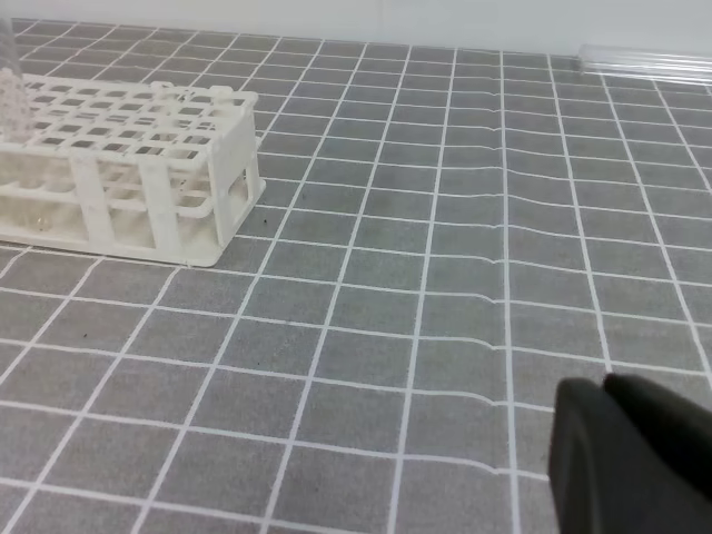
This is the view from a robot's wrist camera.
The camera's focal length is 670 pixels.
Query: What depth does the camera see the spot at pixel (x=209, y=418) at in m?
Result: 0.302 m.
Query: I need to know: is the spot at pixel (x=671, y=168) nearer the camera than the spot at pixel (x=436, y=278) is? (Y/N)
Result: N.
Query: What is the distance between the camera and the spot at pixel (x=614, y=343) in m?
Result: 0.345 m.
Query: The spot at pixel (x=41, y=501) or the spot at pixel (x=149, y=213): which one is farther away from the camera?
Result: The spot at pixel (x=149, y=213).
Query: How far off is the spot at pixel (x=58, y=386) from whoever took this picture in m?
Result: 0.317 m.
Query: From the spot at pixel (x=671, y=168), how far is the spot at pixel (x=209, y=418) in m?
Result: 0.388 m.
